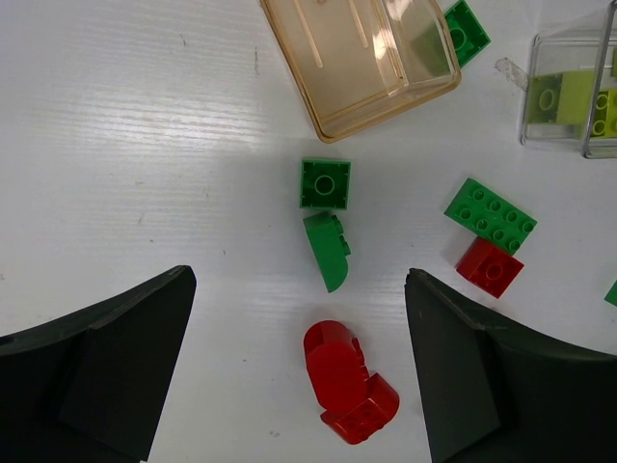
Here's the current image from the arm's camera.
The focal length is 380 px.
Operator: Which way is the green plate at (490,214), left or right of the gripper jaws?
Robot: right
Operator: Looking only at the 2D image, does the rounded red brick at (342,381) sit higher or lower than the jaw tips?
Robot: lower
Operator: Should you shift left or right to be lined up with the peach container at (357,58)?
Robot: right
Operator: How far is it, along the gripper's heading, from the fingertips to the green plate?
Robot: 10.5 centimeters
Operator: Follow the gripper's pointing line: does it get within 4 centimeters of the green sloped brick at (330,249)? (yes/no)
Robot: no
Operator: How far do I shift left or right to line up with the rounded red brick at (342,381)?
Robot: right: 3.1 centimeters
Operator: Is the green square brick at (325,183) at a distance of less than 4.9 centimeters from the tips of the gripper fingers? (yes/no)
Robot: no
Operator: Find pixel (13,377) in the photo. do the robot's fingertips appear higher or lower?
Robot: higher
